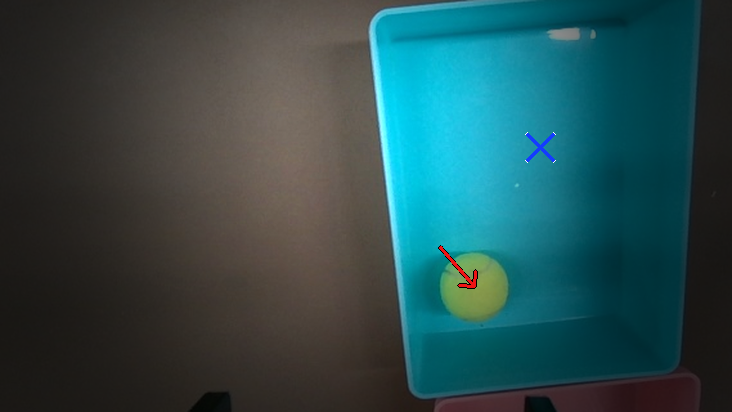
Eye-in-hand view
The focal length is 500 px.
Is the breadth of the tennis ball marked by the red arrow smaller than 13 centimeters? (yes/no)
Yes.
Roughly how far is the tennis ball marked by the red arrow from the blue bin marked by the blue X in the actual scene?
15.1 centimeters.
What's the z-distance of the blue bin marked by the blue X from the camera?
48.7 centimeters.
